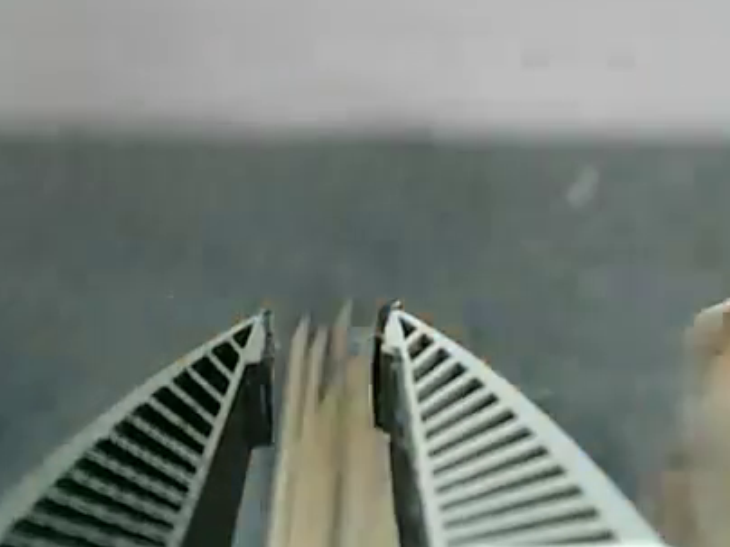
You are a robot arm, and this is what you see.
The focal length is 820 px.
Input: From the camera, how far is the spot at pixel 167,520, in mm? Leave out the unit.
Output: 91
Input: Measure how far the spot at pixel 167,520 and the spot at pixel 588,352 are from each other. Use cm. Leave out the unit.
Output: 36.1
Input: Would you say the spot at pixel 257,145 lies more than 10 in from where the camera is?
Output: Yes
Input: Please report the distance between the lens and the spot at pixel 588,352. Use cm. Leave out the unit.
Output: 42.7
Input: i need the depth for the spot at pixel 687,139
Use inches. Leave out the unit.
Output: 20.7
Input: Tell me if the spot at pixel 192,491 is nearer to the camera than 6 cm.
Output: No
